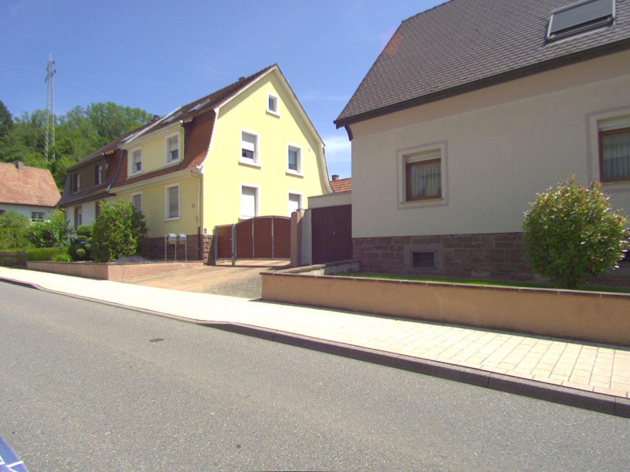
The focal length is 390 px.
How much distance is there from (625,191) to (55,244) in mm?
23050

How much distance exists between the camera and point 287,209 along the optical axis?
2114cm

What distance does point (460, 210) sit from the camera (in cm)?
996

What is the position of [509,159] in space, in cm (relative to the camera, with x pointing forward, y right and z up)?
(928, 446, 172)

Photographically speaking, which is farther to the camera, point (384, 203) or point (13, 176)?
point (13, 176)

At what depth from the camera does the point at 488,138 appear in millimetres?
9627

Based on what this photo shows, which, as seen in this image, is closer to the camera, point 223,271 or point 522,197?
point 522,197

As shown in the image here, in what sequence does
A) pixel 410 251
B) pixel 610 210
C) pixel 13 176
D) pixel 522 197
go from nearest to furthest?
pixel 610 210
pixel 522 197
pixel 410 251
pixel 13 176

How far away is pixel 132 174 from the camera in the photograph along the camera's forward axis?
2122cm

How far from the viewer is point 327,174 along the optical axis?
23606 mm

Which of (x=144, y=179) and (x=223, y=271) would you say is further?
(x=144, y=179)

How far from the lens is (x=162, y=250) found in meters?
18.9

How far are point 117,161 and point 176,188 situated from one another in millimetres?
7112

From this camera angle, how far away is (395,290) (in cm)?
689

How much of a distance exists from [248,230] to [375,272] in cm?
640

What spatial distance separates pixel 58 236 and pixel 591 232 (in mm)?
22317

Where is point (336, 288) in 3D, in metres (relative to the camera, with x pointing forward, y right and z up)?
(7.67, 0.40, -1.00)

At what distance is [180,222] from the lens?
1798 cm

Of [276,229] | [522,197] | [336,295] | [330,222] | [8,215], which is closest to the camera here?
[336,295]

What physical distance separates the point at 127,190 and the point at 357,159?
572 inches

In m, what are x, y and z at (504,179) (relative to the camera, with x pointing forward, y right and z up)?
(9.34, 4.36, 1.28)

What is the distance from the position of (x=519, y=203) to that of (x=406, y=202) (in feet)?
9.25

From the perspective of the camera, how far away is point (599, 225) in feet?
20.4
